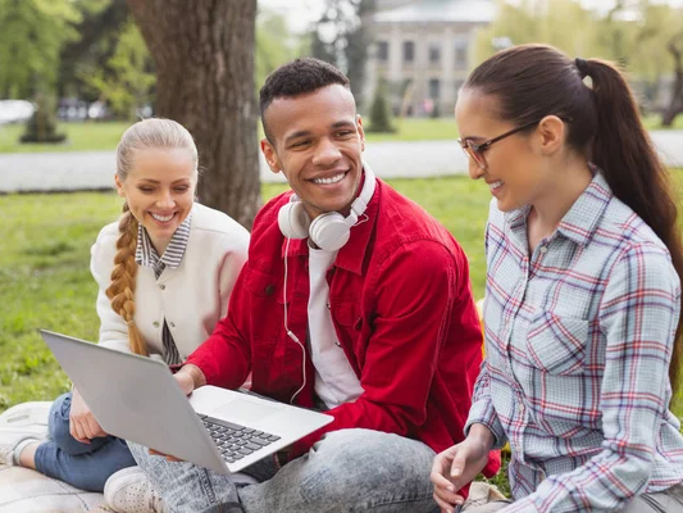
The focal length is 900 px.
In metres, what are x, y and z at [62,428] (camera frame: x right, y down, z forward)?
(-1.00, 0.62, 3.24)

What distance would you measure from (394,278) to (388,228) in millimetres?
168

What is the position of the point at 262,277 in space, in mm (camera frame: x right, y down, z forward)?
(-257, 68, 2919)

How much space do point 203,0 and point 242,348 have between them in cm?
263

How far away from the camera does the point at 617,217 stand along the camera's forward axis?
2069 mm

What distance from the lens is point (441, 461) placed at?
2278 millimetres

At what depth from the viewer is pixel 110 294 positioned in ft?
10.9

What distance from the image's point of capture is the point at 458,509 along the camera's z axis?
246cm

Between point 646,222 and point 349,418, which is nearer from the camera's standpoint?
point 646,222

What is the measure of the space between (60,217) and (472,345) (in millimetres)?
7853

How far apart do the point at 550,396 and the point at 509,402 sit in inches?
7.6

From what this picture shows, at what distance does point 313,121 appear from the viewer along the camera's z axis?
8.76ft

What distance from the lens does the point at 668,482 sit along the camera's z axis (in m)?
2.09

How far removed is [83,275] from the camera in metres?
7.04

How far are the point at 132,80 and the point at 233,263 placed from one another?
1011 inches

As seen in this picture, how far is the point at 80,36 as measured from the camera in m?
38.4

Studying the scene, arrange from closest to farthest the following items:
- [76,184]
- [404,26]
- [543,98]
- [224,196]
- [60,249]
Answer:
1. [543,98]
2. [224,196]
3. [60,249]
4. [76,184]
5. [404,26]

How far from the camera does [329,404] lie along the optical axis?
2.88 meters

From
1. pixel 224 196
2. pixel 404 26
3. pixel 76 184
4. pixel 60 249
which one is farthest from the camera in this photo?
pixel 404 26

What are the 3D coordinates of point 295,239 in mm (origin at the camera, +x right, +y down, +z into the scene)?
(-146, -55, 2862)

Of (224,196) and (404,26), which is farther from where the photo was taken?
(404,26)

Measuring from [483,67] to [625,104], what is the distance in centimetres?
34

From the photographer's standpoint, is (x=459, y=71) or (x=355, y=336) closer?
(x=355, y=336)
